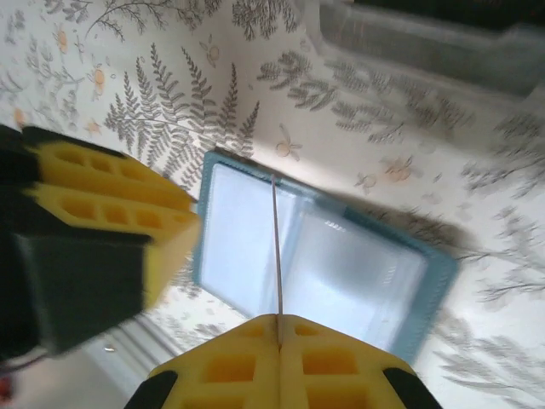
how far away is the open teal folding card holder at [341, 273] from the camera in this shot
I need it in metres.
=> 0.176
Can you estimate how far point [450, 113] is from the open teal folding card holder at [341, 273], in metres?
=> 0.092
Check which of point [49, 361] and point [357, 155] is farther from the camera.
=> point [49, 361]
i need the depth for point [354, 332]
I need it in metres.
=> 0.179
Which is the closer of the two, point [456, 292] or point [127, 390]?
=> point [456, 292]
